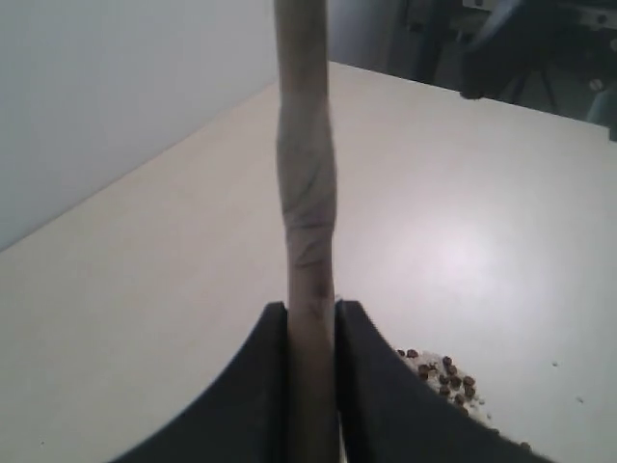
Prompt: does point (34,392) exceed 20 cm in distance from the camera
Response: yes

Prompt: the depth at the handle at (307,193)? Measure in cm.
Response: 9.8 cm

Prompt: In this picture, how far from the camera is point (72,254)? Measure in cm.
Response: 44.1 cm

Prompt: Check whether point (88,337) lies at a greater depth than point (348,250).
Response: no

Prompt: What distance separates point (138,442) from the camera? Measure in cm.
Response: 30.7 cm

